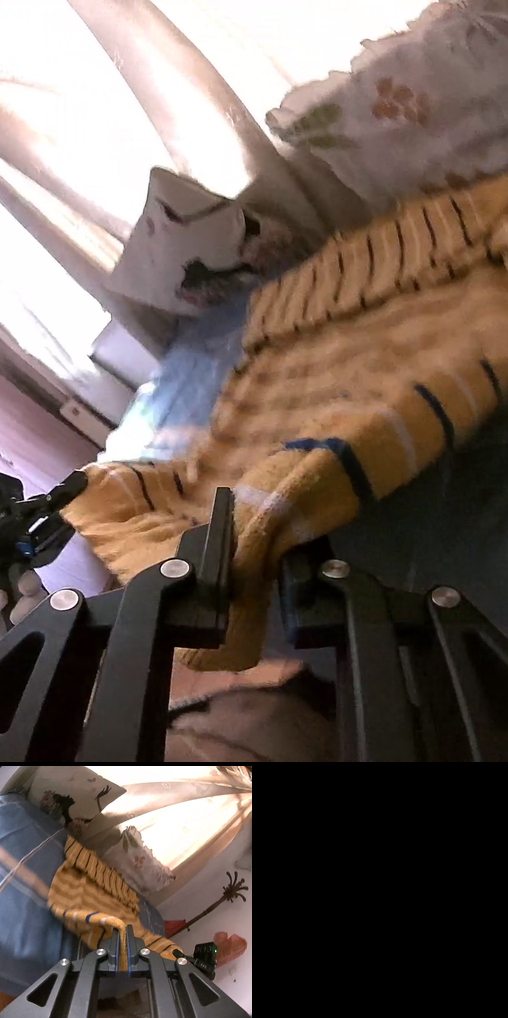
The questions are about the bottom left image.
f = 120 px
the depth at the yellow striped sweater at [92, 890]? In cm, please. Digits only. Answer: 32.9
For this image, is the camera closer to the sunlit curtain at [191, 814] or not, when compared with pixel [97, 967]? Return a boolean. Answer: false
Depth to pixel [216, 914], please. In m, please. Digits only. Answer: 0.891
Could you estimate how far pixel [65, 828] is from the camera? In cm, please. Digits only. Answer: 39.7
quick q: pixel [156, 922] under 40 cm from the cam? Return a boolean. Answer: false
